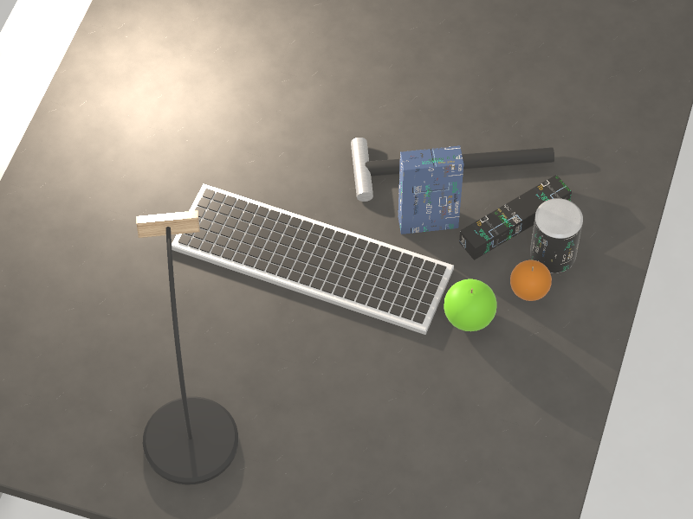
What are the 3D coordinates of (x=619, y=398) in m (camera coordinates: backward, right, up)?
(-3.529, 0.528, -0.269)

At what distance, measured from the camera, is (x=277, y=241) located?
9.552ft

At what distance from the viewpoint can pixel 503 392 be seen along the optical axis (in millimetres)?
2784

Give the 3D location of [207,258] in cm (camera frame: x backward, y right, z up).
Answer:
(-290.1, -22.1, 0.2)

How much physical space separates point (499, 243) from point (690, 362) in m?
0.81

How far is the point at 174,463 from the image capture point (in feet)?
8.87

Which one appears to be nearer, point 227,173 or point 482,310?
point 482,310

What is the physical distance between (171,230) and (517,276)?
1.804 ft

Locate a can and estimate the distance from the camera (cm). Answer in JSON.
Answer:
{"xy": [556, 234], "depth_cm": 280.6}

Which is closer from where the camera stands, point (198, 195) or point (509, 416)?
point (509, 416)

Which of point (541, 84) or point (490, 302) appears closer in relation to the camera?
point (490, 302)

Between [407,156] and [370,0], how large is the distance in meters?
0.50

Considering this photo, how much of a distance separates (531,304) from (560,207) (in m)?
0.16

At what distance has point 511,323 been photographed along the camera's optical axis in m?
2.85

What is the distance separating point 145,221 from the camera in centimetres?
266.7

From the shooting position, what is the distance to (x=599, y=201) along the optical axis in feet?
9.74

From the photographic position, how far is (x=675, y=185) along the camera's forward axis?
3.79 m

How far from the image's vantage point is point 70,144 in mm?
3037
